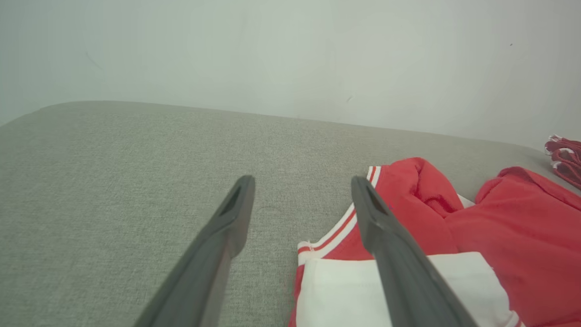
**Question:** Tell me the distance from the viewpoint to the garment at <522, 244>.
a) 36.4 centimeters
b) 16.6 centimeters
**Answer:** b)

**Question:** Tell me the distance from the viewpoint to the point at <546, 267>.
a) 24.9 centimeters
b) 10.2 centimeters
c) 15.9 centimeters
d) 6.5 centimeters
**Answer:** c)

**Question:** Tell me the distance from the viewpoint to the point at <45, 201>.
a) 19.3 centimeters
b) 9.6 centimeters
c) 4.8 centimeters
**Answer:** a)

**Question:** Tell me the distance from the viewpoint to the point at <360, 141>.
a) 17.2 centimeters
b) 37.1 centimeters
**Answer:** b)

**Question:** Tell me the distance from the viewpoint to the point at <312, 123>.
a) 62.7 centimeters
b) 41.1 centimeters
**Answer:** b)

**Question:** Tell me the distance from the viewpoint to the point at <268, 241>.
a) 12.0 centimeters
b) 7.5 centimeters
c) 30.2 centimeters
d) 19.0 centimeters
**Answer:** d)

